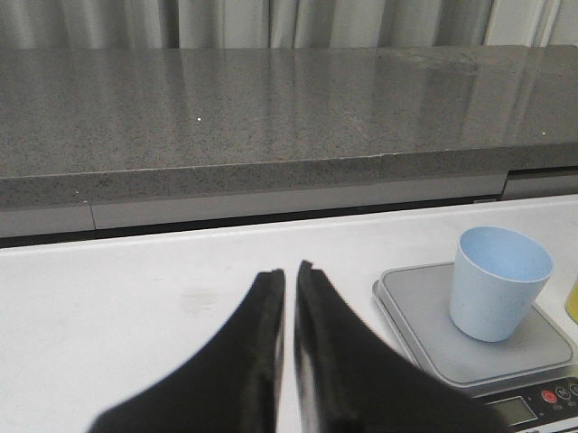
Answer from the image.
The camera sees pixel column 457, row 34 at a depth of 48 inches.
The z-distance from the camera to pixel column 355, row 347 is 3 inches.
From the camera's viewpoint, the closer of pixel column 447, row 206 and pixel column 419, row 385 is pixel column 419, row 385.
